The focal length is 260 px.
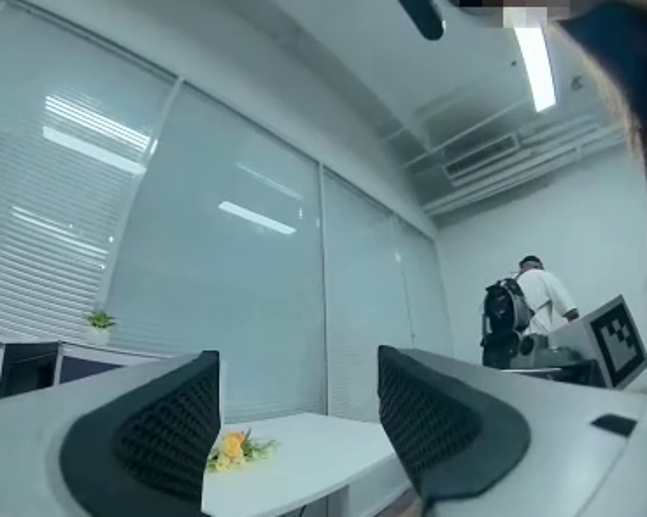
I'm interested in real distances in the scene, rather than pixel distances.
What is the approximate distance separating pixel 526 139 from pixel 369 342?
2.90 meters

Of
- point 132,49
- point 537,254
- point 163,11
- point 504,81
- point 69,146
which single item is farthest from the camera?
point 537,254

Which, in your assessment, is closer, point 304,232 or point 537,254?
point 304,232

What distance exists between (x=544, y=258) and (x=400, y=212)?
1805 millimetres

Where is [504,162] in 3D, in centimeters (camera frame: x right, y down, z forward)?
(208.3, -103.5, 262.5)

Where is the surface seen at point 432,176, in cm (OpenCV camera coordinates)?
(150.6, -109.6, 341.9)

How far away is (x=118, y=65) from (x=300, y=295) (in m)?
1.49

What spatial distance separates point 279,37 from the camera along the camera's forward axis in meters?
1.80

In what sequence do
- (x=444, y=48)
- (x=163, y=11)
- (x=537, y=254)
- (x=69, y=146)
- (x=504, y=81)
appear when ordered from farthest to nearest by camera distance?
(x=537, y=254)
(x=504, y=81)
(x=444, y=48)
(x=163, y=11)
(x=69, y=146)

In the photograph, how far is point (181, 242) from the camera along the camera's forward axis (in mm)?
970

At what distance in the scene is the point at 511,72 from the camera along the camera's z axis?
6.588 feet

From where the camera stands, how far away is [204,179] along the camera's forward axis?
1.11 meters

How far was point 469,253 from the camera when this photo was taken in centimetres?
321.5

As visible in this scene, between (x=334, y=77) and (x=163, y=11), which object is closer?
(x=163, y=11)

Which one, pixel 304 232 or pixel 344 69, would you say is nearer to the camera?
pixel 304 232

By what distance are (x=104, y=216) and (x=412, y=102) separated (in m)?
2.82

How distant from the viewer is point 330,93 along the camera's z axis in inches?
91.26

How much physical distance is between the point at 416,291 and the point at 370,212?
0.91 m

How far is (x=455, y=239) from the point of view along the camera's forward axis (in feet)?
11.08

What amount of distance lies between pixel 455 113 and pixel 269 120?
7.244 feet

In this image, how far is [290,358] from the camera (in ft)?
4.09

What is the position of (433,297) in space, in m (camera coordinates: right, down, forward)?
(1.216, 0.439, 2.875)

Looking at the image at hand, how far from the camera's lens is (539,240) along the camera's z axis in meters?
2.71
